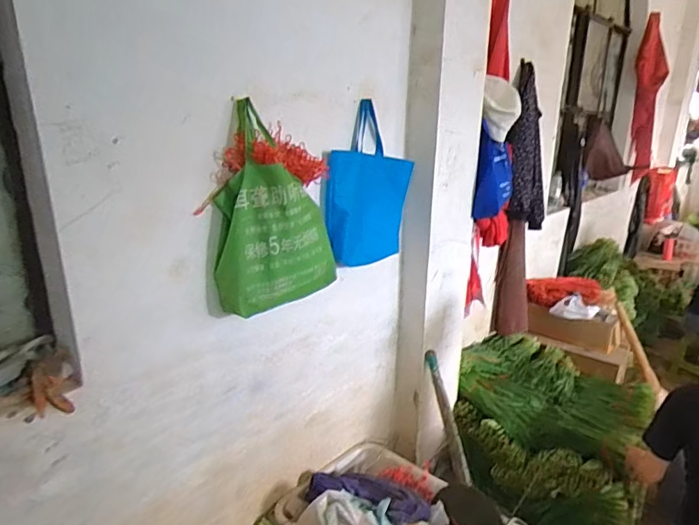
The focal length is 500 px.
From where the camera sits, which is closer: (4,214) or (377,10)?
(4,214)

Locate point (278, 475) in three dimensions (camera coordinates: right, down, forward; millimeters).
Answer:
(-195, 591, 1387)

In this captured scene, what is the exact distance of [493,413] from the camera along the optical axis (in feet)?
6.024

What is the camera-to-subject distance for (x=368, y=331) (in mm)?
1557

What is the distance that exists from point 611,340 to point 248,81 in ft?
6.663

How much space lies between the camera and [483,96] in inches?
62.32

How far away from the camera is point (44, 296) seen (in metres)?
0.885

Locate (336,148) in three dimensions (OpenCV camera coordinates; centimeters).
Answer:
(-3.1, -29.1, 127.4)

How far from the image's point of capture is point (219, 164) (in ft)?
3.313

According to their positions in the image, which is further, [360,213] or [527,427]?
[527,427]

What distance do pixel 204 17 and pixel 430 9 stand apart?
671 mm

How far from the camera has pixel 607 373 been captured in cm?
215.7

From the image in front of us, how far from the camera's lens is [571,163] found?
2589 mm

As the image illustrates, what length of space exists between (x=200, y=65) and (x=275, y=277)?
1.451 ft

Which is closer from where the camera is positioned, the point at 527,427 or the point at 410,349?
the point at 410,349

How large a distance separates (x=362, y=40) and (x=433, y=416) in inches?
48.56

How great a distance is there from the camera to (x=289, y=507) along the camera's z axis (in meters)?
1.395

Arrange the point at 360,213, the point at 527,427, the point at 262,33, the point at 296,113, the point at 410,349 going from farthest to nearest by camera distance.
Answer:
the point at 527,427 > the point at 410,349 > the point at 360,213 > the point at 296,113 > the point at 262,33

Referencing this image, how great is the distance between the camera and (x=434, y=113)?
1415 mm

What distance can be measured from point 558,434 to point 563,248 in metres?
1.173

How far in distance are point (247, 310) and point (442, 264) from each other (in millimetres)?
772

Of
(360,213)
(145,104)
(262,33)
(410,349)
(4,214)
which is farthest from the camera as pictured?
(410,349)

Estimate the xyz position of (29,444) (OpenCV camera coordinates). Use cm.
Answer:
(-54.4, 31.0, 87.3)
